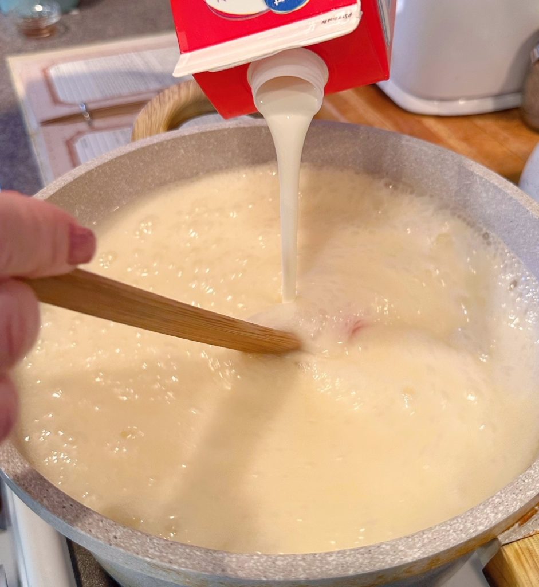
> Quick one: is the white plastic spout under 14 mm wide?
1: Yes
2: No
2
